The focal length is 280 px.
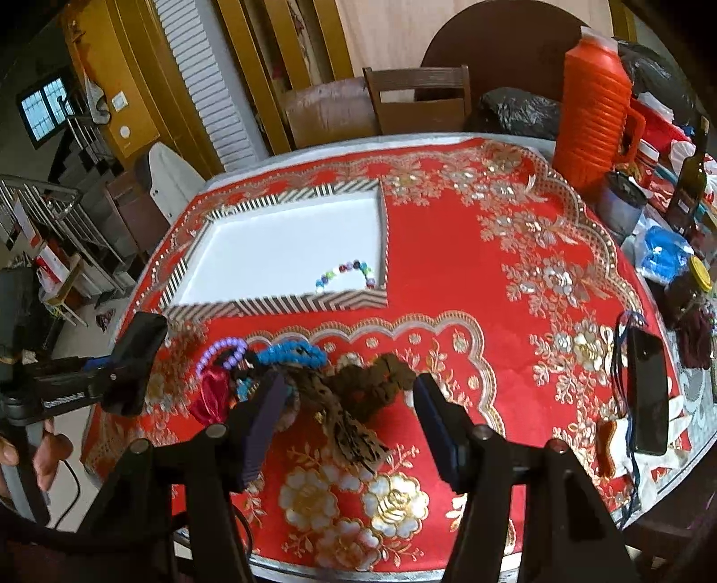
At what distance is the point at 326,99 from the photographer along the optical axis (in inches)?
32.82

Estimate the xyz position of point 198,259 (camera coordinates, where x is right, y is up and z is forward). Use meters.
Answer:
(-0.260, 0.082, 0.429)

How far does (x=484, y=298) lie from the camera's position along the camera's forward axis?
0.929 feet

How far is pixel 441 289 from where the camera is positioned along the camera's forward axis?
303 millimetres

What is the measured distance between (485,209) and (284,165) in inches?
18.82

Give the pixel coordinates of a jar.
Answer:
(688, 287)

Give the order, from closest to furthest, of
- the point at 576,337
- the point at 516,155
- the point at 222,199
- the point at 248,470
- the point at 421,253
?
the point at 248,470
the point at 576,337
the point at 421,253
the point at 516,155
the point at 222,199

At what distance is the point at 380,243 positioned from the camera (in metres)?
0.36

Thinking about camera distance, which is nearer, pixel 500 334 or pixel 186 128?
pixel 500 334

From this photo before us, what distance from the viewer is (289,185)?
52.4 centimetres

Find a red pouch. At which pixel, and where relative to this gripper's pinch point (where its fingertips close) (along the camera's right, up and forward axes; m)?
(213, 397), offset (-0.134, -0.054, 0.111)

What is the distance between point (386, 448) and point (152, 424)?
295 mm

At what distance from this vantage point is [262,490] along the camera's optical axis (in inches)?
8.23

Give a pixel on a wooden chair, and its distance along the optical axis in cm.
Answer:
(419, 97), 79.5 cm

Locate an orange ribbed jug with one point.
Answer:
(591, 112)

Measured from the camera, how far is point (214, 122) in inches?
36.33

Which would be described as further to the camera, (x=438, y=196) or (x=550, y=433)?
(x=438, y=196)

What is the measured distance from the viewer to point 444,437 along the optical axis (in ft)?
0.24

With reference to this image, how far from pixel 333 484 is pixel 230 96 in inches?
51.68

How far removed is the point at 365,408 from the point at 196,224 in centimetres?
53.7

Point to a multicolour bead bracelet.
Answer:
[343, 269]

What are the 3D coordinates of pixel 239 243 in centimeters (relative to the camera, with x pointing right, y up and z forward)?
(-18.2, 10.7, 43.4)

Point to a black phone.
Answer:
[647, 395]
